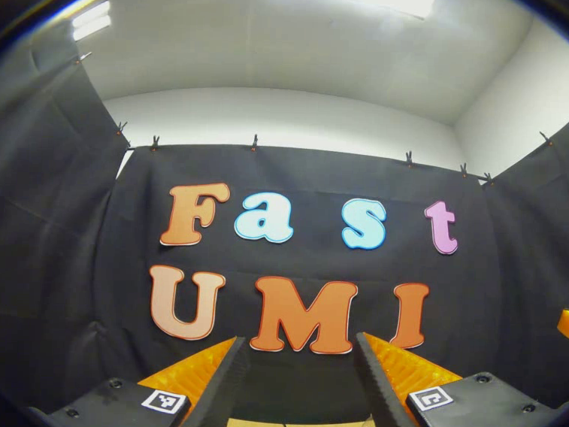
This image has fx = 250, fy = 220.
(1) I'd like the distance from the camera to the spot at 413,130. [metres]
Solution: 1.970 metres.
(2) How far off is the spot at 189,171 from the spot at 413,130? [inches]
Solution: 81.0 inches.
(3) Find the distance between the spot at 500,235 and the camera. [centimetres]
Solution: 71.0 centimetres.
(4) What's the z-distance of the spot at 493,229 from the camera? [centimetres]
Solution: 75.8 centimetres.
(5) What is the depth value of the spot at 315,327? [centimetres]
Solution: 68.9 centimetres.
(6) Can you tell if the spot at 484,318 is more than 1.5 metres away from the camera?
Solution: No.
